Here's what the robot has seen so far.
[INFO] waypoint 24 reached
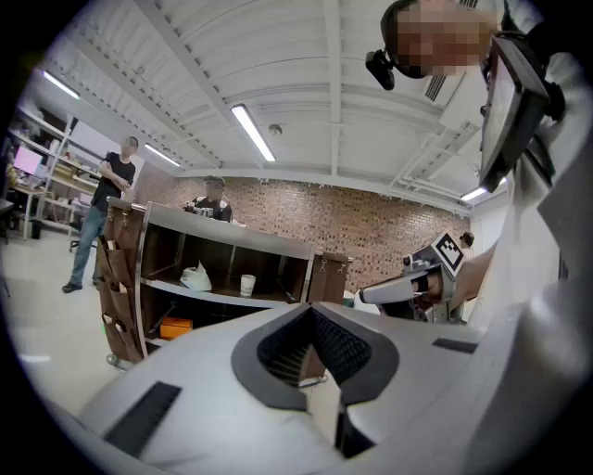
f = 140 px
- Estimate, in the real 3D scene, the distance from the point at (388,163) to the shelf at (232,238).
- about 268 centimeters
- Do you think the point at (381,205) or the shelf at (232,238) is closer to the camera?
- the shelf at (232,238)
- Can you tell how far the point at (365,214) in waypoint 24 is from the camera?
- about 255 centimeters
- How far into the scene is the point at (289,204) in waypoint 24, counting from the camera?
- about 278 centimeters
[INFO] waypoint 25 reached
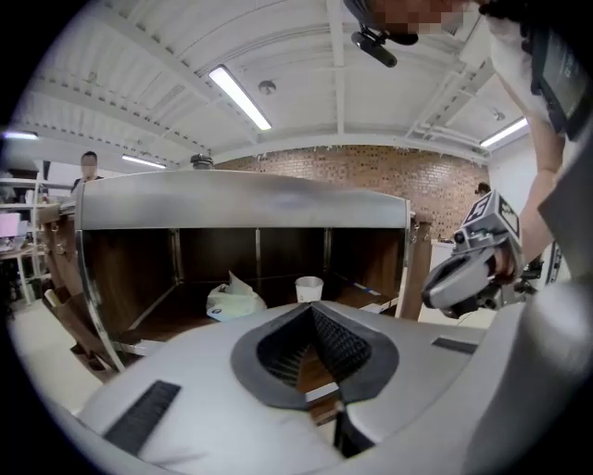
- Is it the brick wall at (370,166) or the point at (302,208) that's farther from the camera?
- the brick wall at (370,166)
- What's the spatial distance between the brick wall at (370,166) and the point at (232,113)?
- about 237 centimeters
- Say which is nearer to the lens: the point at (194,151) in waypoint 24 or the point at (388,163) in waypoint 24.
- the point at (388,163) in waypoint 24
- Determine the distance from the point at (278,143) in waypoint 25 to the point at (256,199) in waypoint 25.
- about 274 centimeters
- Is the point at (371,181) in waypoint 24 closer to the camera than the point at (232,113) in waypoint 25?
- no
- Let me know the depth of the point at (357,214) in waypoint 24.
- about 258 centimeters
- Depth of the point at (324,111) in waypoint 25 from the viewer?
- about 174 centimeters
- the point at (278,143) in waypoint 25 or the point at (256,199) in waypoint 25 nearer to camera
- the point at (256,199) in waypoint 25
